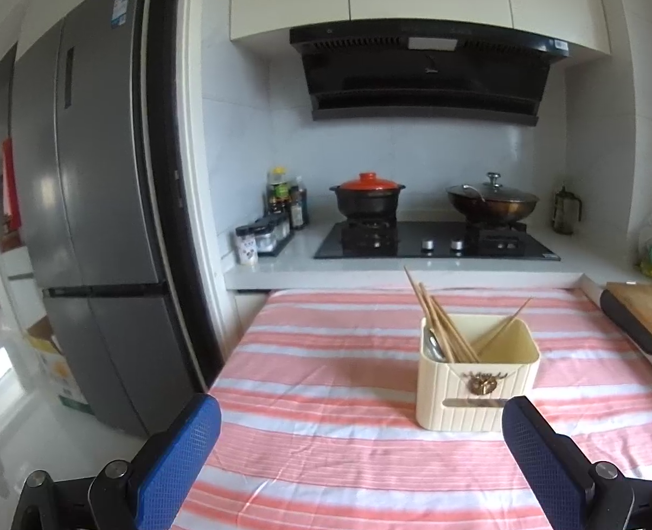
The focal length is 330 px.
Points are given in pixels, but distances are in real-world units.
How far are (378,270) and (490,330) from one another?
415 mm

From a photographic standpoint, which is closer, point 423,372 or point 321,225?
point 423,372

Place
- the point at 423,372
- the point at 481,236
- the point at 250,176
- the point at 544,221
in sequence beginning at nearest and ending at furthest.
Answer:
the point at 423,372 < the point at 481,236 < the point at 250,176 < the point at 544,221

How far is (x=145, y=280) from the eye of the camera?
36.55 inches

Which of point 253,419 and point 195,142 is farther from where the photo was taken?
point 195,142

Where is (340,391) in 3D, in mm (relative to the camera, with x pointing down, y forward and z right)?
(204, 515, 21)

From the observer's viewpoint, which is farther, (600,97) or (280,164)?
(280,164)

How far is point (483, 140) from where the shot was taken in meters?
1.20

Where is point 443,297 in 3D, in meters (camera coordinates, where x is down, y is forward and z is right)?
(0.078, 0.793, 0.292)

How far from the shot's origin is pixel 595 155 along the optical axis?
894 mm

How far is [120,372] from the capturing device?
111.3 centimetres

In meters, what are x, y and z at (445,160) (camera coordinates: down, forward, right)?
(-0.435, 1.260, 0.474)

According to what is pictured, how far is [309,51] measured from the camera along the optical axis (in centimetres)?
97.4

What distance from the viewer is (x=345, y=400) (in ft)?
1.63

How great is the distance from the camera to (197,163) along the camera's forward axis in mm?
785

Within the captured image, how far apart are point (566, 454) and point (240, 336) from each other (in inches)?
39.71

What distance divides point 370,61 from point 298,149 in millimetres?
487

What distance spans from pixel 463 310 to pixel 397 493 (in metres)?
0.49

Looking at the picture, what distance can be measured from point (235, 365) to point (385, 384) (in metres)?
0.28

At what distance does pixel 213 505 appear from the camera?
32.3 centimetres

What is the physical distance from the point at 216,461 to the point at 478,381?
371 mm

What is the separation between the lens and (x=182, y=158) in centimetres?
76.8

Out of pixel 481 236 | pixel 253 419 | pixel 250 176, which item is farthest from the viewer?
pixel 250 176
